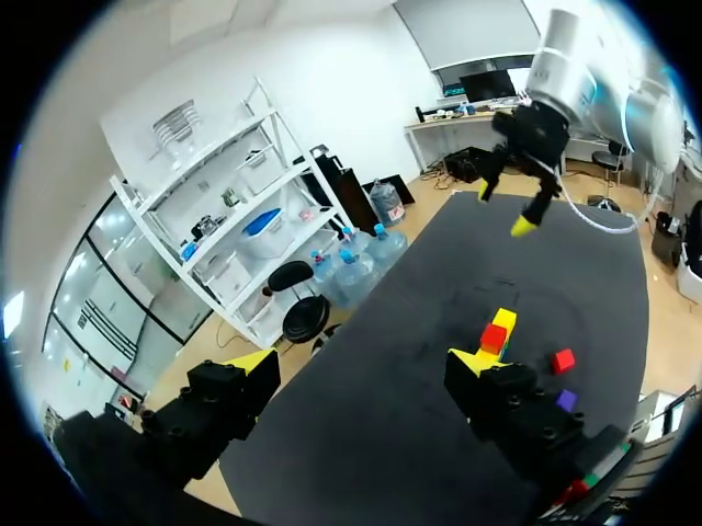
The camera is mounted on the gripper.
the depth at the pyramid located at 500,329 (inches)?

10.2 in

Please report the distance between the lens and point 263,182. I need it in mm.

1313 mm

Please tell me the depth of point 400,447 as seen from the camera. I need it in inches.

11.5 in

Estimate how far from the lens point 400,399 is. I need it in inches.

14.2 in

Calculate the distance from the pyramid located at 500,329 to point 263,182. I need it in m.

1.469 m

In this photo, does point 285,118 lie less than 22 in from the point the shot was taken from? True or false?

False

